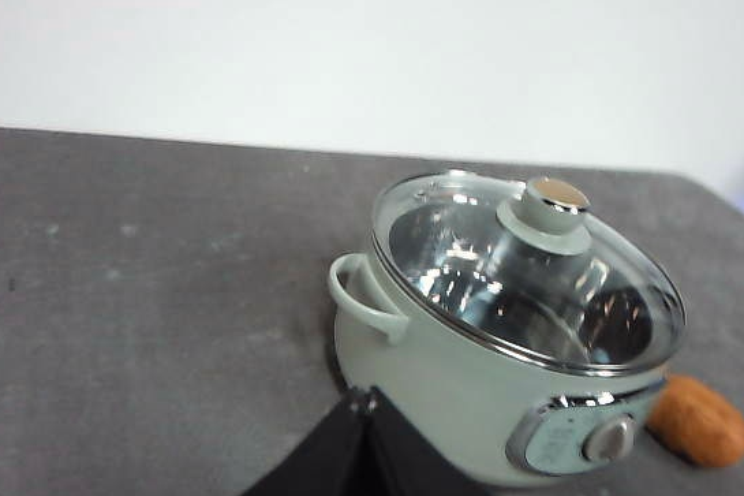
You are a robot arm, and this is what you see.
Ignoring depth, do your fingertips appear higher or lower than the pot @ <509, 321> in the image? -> Lower
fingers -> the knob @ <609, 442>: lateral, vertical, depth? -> 156 millimetres right, 161 millimetres down, 220 millimetres forward
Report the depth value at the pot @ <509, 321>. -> Approx. 559 millimetres
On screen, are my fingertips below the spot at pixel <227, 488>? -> No
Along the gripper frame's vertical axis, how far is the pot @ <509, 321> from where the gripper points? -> 157 millimetres down
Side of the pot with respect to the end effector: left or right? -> Right
